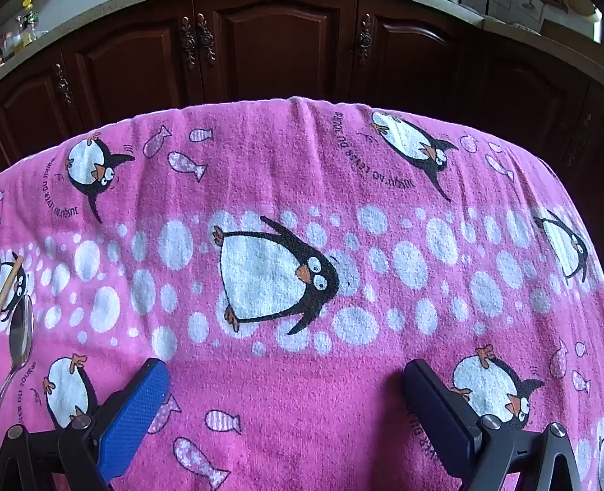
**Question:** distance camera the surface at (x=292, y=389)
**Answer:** Approximately 9.4 centimeters.

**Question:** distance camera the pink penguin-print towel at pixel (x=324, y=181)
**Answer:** Approximately 13.5 centimeters.

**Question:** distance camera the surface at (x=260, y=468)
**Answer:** Approximately 7.2 centimeters.

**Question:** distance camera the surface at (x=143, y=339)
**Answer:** Approximately 10.2 centimeters.

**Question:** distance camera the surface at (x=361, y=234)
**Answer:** Approximately 12.8 centimeters.

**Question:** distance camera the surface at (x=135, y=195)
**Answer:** Approximately 13.2 centimeters.

